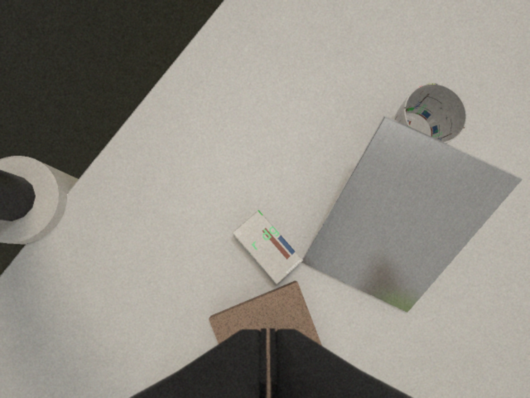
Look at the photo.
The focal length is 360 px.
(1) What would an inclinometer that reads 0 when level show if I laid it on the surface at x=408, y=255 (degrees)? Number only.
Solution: 39
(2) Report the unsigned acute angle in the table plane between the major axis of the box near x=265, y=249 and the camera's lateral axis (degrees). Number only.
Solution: 49
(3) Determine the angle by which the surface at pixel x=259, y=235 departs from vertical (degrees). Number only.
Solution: 90
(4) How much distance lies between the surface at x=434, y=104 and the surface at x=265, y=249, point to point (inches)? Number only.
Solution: 9.5
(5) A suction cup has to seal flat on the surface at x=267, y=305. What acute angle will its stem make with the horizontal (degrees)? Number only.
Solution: 80
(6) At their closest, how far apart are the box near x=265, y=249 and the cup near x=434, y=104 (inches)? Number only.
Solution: 6.4
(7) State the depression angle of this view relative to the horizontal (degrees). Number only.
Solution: 80
